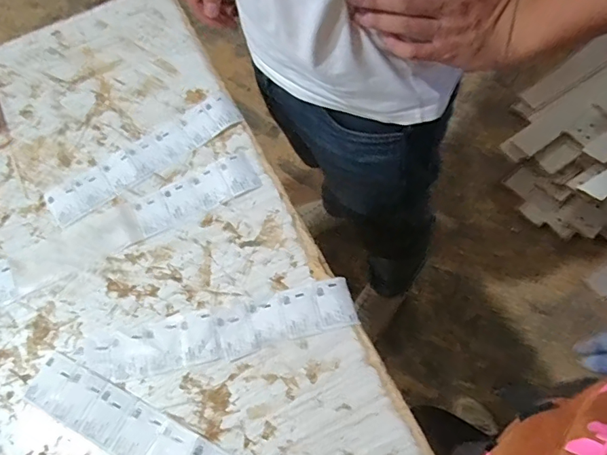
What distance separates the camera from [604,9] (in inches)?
16.08

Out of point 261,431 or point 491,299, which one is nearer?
point 261,431

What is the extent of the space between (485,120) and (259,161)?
114.1cm

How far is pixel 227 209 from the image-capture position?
0.634 metres

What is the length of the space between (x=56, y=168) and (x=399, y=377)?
99.1 centimetres

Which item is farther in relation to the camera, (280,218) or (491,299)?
(491,299)

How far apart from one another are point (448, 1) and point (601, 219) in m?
1.215

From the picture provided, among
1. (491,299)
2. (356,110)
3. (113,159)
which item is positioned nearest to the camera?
(356,110)

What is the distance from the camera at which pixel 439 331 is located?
1358 millimetres

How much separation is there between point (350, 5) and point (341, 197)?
0.362 meters

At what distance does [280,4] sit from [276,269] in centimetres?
30.5

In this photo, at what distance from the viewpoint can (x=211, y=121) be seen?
689 millimetres

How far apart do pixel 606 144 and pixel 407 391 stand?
3.152 ft

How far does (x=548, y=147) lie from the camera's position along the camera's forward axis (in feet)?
4.852

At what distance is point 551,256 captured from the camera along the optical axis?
142.1cm

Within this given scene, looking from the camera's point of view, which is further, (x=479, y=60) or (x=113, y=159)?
(x=113, y=159)

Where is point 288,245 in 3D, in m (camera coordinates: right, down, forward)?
(-0.019, 0.023, 0.609)

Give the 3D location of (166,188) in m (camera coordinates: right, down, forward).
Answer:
(-0.188, -0.053, 0.650)

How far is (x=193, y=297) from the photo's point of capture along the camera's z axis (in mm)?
588

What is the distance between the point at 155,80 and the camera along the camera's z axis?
728mm

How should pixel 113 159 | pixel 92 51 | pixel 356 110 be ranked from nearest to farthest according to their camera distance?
pixel 356 110 < pixel 113 159 < pixel 92 51

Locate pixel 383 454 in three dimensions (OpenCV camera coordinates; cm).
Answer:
(8.6, 24.1, 50.6)

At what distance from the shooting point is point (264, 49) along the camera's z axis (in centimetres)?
61.6
